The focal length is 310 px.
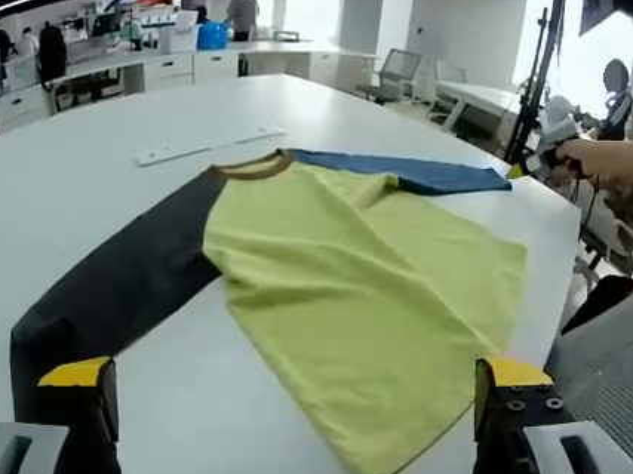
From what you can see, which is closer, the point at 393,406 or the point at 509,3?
the point at 393,406

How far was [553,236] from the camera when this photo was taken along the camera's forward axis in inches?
16.83

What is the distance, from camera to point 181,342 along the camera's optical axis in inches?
8.70

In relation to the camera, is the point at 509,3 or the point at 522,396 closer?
the point at 522,396

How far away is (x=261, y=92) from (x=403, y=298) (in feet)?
2.72

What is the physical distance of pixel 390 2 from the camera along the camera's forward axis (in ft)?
11.14

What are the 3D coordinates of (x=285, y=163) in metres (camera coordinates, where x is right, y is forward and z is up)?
(-0.048, 0.479, 0.114)

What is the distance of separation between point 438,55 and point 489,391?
5358 mm

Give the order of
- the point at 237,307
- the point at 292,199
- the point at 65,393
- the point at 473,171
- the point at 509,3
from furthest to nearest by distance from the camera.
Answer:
the point at 509,3 → the point at 473,171 → the point at 292,199 → the point at 237,307 → the point at 65,393

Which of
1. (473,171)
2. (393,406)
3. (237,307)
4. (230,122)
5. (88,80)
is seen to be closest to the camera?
(393,406)

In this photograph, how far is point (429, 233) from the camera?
38.1 cm

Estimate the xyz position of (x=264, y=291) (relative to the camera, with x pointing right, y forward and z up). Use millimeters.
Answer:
(-45, 268, -47)

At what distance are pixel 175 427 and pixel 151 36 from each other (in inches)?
222.91

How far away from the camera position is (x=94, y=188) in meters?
0.38

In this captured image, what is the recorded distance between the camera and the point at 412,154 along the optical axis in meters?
0.60

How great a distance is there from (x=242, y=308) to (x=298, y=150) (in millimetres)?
338

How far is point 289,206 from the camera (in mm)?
386

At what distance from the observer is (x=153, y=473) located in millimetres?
136

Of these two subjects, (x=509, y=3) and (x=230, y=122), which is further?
(x=509, y=3)

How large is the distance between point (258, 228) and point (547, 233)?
47.0 centimetres

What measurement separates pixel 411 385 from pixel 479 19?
523.4 centimetres

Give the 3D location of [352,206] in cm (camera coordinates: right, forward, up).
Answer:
(4.5, 39.2, 3.8)

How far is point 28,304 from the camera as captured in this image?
0.20m
